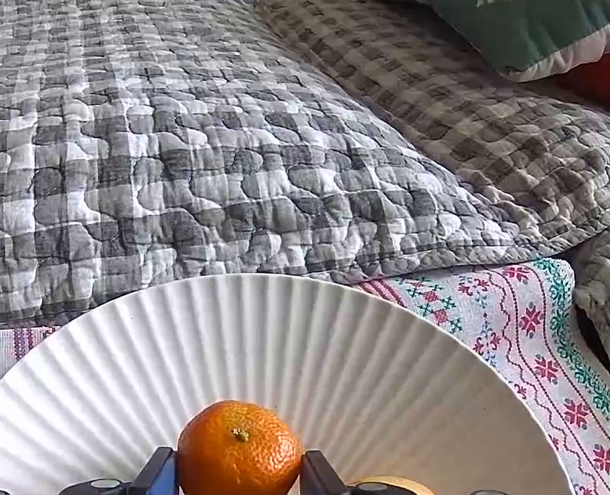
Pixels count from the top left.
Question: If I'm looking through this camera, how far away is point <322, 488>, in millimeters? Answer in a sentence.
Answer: Point <322, 488> sits 111 mm from the camera.

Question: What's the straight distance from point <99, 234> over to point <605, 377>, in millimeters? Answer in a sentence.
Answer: The direct distance between point <99, 234> and point <605, 377> works out to 269 mm.

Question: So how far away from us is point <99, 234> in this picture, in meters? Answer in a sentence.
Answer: Looking through the camera, point <99, 234> is about 0.226 m away.

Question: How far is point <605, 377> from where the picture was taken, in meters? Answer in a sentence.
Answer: Point <605, 377> has a depth from the camera of 0.253 m.

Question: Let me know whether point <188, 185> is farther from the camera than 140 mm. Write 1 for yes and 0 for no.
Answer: 1

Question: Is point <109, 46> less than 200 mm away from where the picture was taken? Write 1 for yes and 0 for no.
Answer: 0

